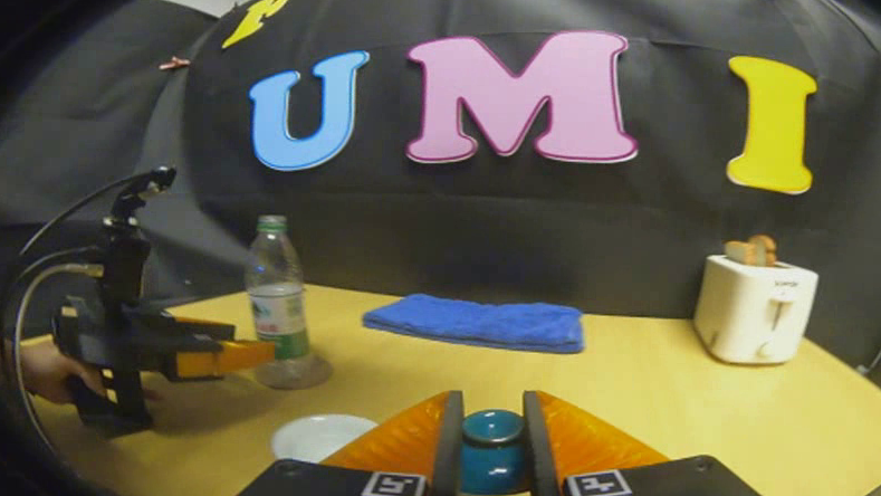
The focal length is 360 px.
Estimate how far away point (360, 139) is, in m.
0.628
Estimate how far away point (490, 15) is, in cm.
53.5
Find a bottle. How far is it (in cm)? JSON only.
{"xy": [297, 371], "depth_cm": 34.3}
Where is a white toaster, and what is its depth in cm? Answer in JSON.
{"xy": [754, 298], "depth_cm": 35.0}
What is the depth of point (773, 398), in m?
0.278
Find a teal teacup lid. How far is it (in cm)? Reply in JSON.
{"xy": [491, 427], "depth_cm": 12.1}
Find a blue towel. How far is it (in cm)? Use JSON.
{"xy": [526, 326], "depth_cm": 51.7}
